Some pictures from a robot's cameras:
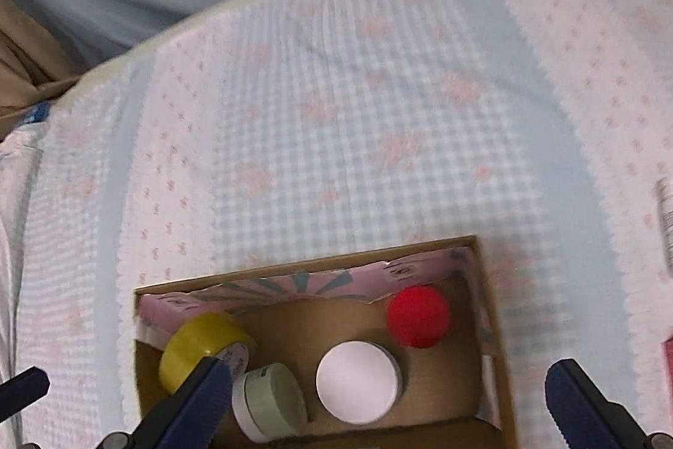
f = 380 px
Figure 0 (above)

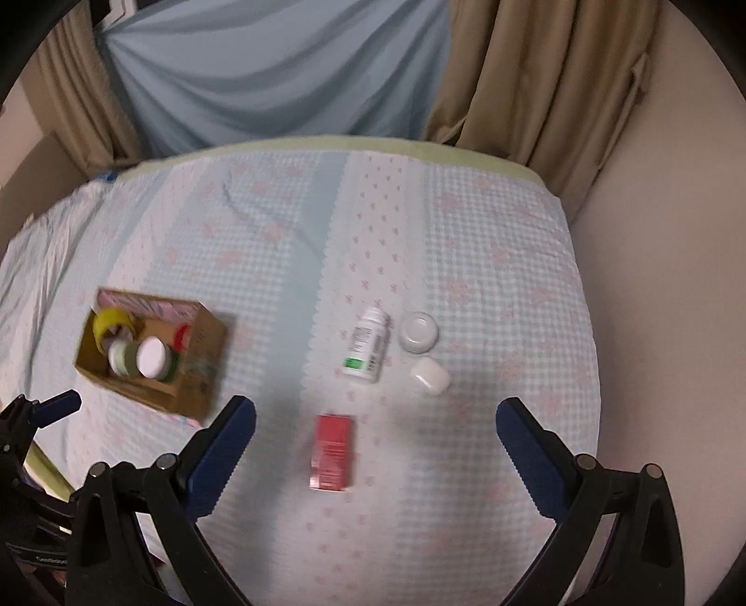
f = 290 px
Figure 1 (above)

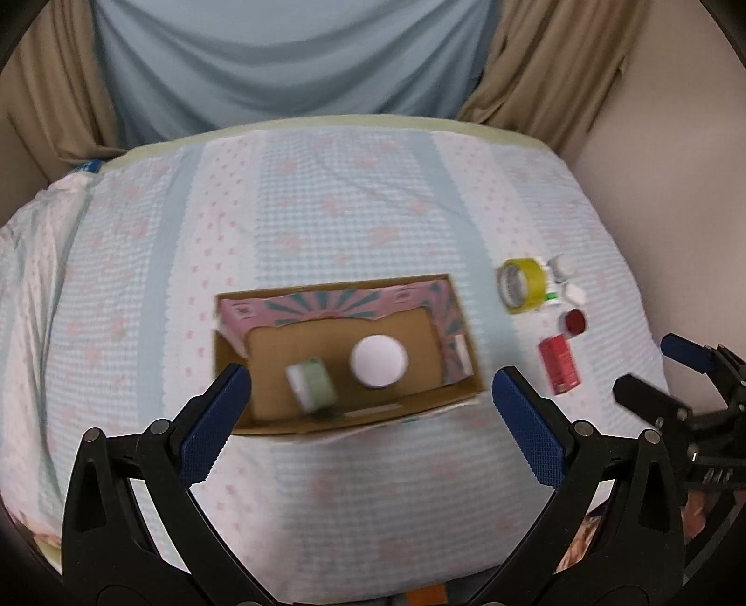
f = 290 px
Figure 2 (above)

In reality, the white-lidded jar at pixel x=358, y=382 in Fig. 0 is 6.7 centimeters wide.
